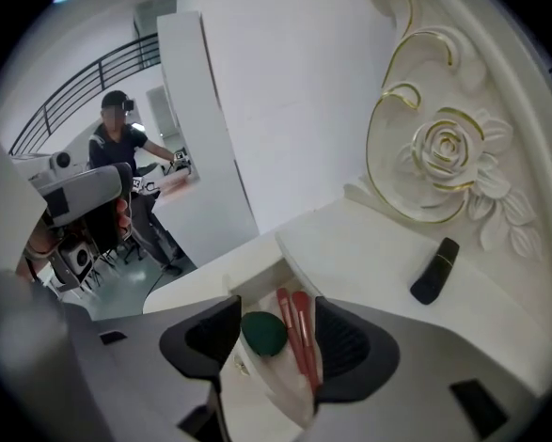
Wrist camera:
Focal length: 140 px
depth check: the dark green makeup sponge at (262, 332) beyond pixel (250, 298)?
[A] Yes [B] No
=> [B] No
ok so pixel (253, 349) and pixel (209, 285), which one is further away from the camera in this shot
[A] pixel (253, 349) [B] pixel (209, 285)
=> [B] pixel (209, 285)
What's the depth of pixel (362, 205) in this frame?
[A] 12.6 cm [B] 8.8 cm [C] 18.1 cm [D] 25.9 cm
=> [C] 18.1 cm
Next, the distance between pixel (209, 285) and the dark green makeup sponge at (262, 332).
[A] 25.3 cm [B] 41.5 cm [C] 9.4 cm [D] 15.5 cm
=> [D] 15.5 cm
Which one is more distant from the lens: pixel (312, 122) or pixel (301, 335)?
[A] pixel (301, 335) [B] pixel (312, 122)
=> [B] pixel (312, 122)
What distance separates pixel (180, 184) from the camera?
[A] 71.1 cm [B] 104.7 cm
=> [B] 104.7 cm
